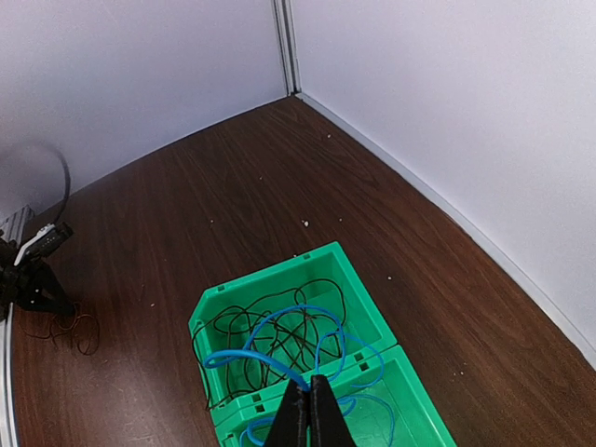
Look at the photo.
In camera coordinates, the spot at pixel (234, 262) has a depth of 40.9 centimeters.
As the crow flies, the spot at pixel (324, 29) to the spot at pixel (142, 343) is 60.1 centimeters.
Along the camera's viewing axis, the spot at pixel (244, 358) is 31.9 centimeters out.
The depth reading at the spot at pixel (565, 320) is 29.9 centimeters.
